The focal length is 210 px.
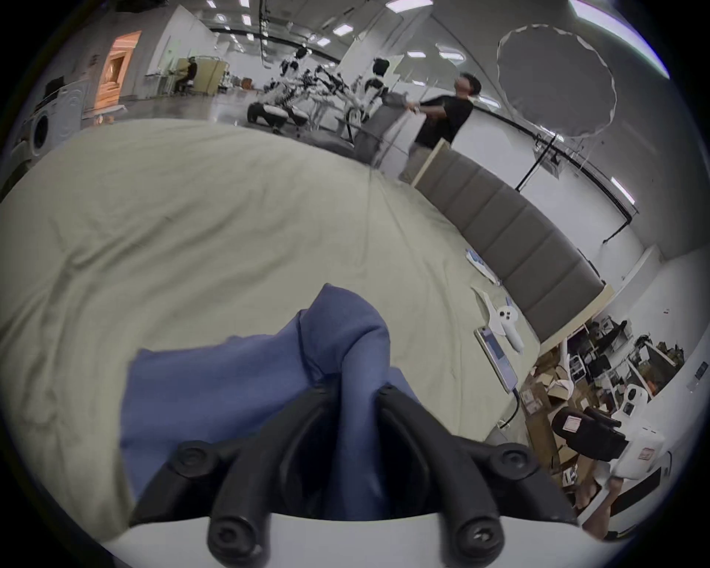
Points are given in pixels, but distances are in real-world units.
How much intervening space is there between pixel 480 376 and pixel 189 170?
2.164ft

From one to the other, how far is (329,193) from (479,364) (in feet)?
1.607

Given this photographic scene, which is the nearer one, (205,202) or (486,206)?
(205,202)

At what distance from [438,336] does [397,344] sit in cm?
9.4

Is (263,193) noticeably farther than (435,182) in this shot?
No

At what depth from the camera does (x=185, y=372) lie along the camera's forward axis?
10.7 cm

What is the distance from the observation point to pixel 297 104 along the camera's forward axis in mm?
3566

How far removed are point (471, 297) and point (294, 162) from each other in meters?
0.617

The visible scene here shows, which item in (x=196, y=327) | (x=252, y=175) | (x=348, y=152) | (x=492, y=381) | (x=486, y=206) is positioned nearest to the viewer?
(x=196, y=327)

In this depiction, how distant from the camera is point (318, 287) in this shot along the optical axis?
25.7 cm

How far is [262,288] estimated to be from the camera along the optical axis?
21.5cm

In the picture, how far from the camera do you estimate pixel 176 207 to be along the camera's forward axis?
8.58 inches

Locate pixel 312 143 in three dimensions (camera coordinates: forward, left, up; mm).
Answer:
(2119, 513, 1698)

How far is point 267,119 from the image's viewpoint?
254.3 cm

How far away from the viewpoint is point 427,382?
0.771 feet

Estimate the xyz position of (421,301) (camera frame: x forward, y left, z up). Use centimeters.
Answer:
(34.9, -11.4, -2.9)

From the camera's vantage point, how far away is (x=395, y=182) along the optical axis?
102.5cm

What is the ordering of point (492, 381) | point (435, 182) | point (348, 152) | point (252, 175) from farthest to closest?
1. point (348, 152)
2. point (435, 182)
3. point (252, 175)
4. point (492, 381)

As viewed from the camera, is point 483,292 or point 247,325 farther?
point 483,292

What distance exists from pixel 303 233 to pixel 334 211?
136 millimetres

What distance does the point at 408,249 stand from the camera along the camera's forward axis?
466 millimetres

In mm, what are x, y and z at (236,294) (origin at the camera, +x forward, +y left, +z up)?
(193, 121, -9)

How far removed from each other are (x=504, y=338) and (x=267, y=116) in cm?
396.1
